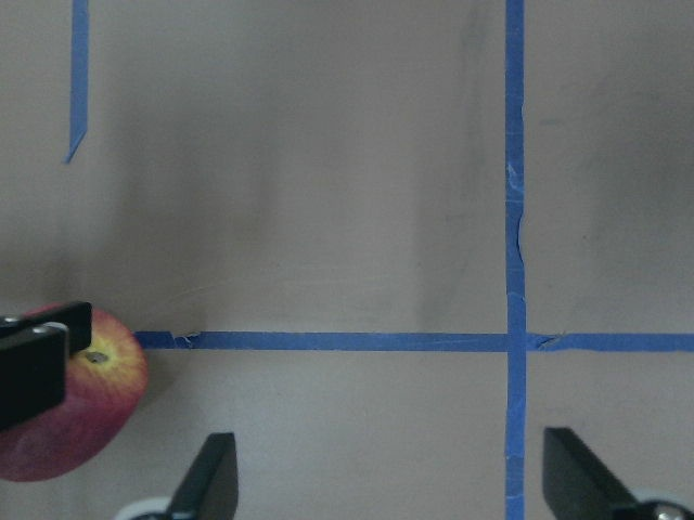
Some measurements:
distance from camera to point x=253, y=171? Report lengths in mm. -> 280 millimeters
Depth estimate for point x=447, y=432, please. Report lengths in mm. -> 276 millimeters
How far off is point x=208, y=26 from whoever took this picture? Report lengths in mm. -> 281 millimeters
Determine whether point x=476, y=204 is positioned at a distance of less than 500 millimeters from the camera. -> Yep
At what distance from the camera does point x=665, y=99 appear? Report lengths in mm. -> 271 millimeters
